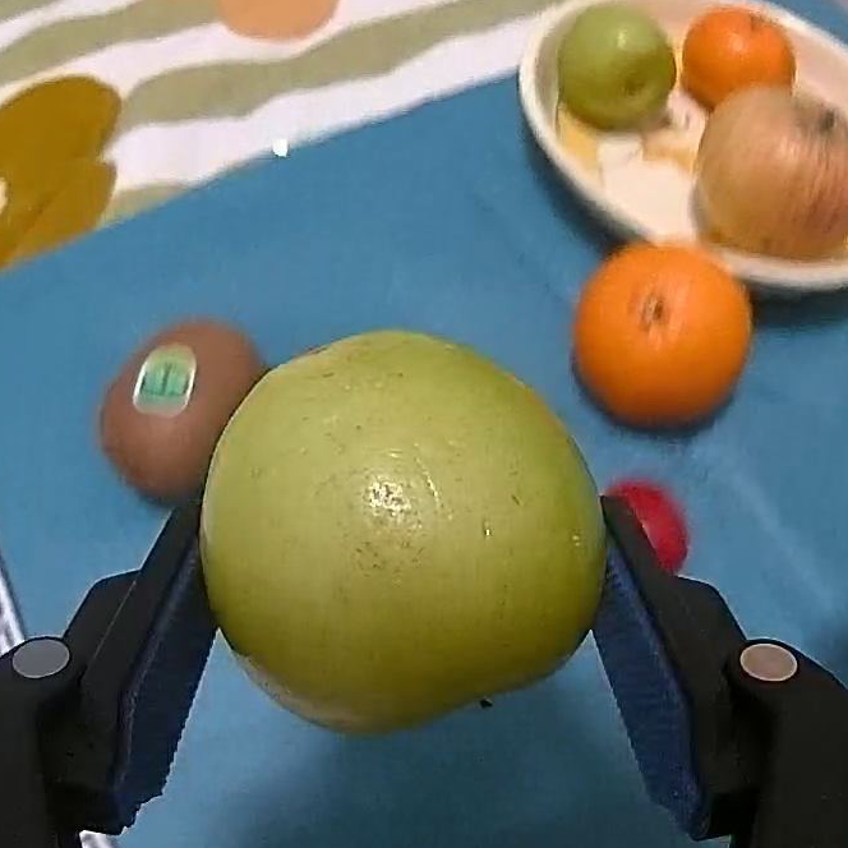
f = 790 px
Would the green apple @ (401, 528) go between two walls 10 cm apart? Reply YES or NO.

YES

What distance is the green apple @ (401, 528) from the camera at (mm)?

82 mm from the camera.

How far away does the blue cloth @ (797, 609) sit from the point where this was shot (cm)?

Roughly 22.5 cm from the viewpoint.

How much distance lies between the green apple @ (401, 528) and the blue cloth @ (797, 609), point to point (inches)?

Straight line: 8.2 in.

